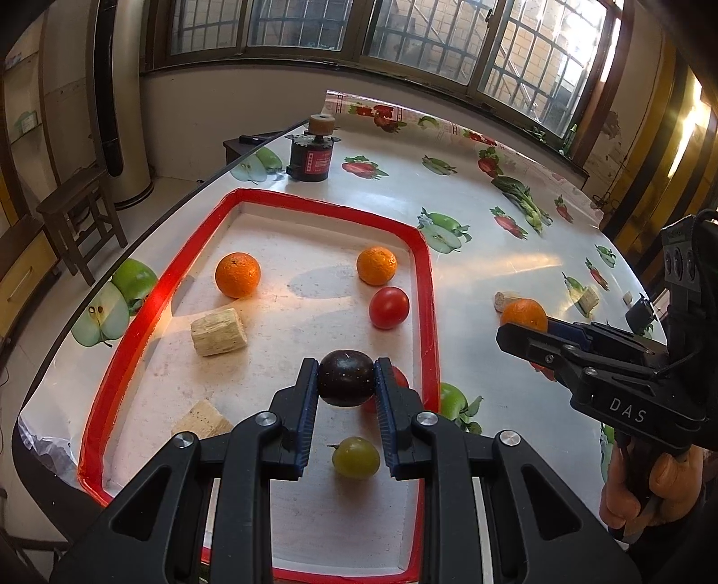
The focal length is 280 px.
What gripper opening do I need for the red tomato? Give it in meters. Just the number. 0.033
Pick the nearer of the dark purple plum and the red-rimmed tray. dark purple plum
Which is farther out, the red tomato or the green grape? red tomato
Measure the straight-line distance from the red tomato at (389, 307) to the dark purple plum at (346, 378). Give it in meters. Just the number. 0.102
